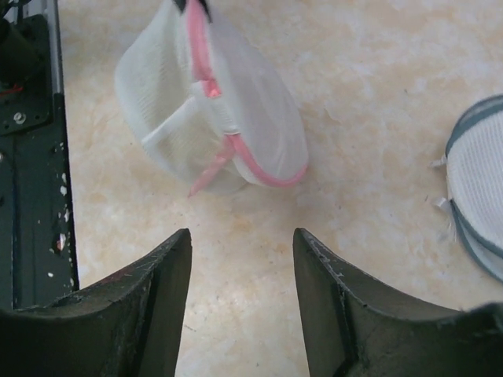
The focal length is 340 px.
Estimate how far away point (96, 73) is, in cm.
45.2
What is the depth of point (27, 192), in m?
0.392
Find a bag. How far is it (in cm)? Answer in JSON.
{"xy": [210, 110], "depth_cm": 19.5}
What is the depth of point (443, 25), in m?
0.410
